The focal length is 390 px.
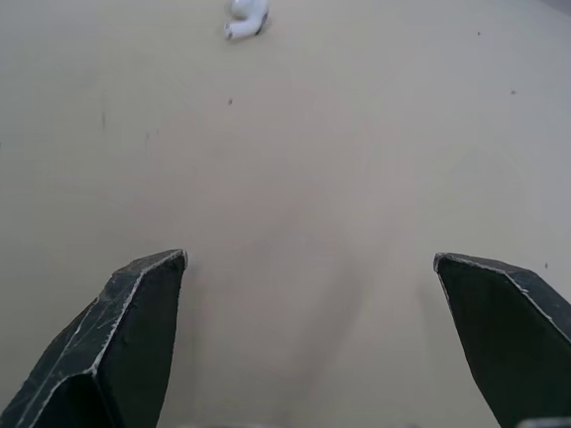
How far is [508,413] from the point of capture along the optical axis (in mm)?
73

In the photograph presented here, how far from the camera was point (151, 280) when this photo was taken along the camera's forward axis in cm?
7.8

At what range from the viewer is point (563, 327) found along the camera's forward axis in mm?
62

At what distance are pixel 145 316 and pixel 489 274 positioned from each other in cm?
6.9

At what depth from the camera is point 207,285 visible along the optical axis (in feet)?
0.34

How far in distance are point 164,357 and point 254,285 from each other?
3.5 centimetres

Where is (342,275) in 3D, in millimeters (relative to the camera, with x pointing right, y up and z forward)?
(18, -19, 119)

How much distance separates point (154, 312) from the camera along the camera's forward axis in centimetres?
7.8

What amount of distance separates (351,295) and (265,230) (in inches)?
1.30

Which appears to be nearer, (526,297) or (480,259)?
(526,297)

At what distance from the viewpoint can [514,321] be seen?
7.1 cm

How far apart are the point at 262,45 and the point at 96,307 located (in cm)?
15.1

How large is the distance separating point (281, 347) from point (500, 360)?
0.05 meters

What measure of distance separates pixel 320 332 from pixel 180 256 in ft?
0.14

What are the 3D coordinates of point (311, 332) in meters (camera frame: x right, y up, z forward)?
(0.007, -0.033, 0.106)

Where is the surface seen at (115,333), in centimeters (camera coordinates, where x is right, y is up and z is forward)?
(-2.8, -2.0, 6.3)

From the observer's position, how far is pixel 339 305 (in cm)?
11.3

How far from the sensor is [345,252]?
0.12m

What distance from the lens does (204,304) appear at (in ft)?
0.33

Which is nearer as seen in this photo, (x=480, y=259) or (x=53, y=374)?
(x=53, y=374)
